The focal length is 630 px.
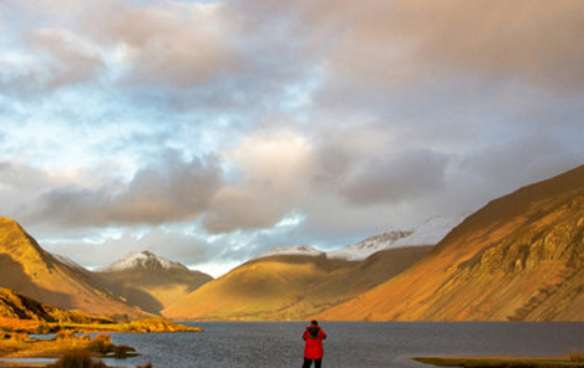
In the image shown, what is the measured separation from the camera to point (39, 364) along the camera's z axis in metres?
36.3

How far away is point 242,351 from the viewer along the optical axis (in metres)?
71.3

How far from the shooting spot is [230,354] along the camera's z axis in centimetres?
6513

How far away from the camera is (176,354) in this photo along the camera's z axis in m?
64.4

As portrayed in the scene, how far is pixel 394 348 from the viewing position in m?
73.7

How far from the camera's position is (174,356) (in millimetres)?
59430

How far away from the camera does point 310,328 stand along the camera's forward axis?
26030 millimetres
